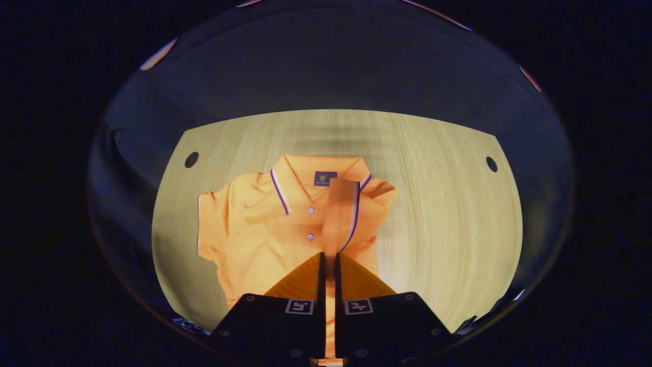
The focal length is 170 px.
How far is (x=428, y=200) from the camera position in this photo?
0.873 ft

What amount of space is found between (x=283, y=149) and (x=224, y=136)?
195 millimetres

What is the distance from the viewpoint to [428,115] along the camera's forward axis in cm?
33.0

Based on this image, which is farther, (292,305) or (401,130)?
(401,130)

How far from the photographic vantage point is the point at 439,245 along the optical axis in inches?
9.06

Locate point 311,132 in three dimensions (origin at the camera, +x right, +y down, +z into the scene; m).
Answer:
(-0.034, -0.137, 0.339)

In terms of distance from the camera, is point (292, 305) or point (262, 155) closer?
point (292, 305)

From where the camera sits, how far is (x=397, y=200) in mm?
271

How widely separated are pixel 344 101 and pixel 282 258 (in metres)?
0.38

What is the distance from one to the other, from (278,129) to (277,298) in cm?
36.9

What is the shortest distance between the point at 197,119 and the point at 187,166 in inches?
7.41

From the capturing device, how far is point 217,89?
9.85 inches

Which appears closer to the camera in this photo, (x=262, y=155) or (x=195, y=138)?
(x=262, y=155)

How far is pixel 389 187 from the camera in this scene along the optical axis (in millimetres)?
271

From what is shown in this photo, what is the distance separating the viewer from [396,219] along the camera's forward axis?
0.26m

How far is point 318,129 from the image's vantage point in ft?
1.12

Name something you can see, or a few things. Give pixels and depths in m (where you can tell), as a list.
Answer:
- striped-cuff sleeve (342, 214)
- pale wooden table (448, 214): 0.251 m

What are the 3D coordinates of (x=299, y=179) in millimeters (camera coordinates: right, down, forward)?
(-50, -18, 294)
